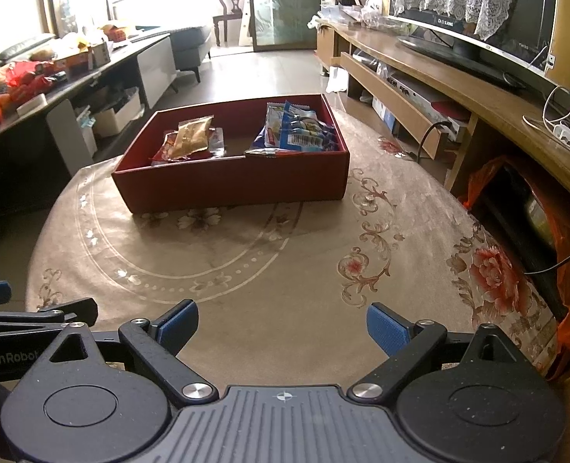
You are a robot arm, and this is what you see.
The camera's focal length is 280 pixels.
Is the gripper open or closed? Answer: Wide open
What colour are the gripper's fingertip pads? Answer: The fingertip pads are blue.
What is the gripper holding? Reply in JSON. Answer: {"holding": null}
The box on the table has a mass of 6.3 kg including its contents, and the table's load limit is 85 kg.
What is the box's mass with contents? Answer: 6.3 kg
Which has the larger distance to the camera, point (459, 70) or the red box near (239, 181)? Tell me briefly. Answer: That would be point (459, 70).
